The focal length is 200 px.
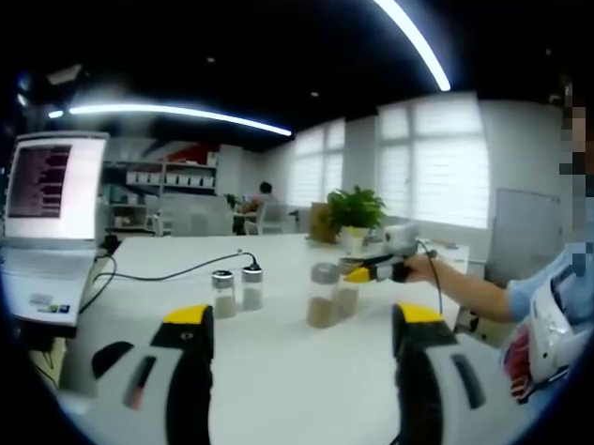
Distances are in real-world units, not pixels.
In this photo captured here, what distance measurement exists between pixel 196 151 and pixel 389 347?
18.060ft

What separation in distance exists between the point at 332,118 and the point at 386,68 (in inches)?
66.91

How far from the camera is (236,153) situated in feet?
16.659

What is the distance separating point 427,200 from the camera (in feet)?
6.840

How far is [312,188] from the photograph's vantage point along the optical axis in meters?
3.924

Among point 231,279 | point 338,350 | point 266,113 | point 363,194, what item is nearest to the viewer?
point 338,350

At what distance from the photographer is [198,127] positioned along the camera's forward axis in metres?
4.357

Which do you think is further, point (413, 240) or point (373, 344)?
point (413, 240)

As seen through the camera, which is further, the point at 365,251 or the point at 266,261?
the point at 365,251

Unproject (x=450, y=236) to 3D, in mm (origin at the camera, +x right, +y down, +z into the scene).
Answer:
(1832, 169, 1805)

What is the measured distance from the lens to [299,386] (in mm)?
193

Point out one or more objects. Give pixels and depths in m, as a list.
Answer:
- jar (323,297): 0.337 m

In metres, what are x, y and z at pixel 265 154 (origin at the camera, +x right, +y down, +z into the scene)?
(-0.975, -2.052, 5.630)

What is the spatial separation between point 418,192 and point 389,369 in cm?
252.8

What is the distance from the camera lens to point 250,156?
530.8 cm

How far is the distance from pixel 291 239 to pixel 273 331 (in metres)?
0.946

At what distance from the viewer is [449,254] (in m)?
1.006

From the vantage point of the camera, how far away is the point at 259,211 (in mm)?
2872
